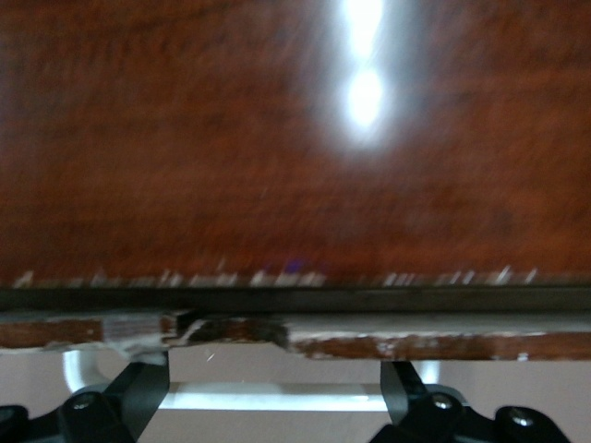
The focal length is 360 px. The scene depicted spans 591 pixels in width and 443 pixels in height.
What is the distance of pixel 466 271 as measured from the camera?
0.099 meters

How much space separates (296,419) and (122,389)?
0.227m

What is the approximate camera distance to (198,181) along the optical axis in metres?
0.104

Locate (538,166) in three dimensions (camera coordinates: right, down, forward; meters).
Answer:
(0.068, -0.017, 0.101)

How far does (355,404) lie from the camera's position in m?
0.180

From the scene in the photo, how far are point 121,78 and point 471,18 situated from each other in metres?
0.106

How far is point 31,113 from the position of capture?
0.108m

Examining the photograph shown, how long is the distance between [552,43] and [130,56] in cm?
12.5

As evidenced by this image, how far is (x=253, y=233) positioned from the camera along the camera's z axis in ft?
0.336

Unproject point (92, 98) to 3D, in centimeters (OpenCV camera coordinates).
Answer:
(-6.3, -3.9, 10.8)

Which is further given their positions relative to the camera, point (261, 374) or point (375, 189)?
point (261, 374)

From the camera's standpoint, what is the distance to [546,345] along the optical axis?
0.095 m

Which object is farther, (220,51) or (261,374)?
(261,374)

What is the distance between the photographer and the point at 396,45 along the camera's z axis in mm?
105

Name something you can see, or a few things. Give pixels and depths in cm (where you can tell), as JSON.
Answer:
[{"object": "drawer", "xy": [416, 344], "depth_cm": 9.6}, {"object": "white handle", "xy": [278, 398]}, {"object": "dark reddish-brown box", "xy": [278, 138], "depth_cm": 10.4}]

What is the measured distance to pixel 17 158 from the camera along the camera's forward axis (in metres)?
0.108

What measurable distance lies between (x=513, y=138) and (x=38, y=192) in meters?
0.140
